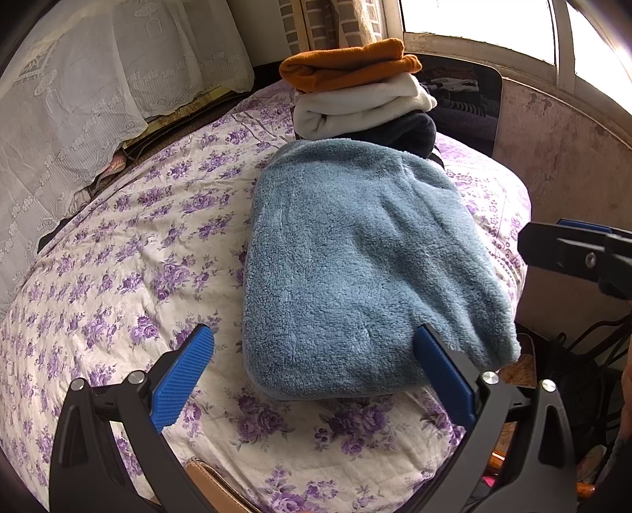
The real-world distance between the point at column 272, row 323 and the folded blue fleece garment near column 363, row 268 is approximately 6.0 cm.
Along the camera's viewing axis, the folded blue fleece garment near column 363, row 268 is 13.8 cm out.
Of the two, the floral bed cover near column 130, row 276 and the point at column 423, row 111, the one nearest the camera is the point at column 423, row 111.
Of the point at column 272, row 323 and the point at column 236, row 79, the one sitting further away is the point at column 236, row 79.
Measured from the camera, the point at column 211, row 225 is 31.2 cm away.
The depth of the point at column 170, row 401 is 6.4 cm.
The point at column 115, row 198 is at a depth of 42.3 cm.
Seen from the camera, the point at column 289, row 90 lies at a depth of 56.5 cm.
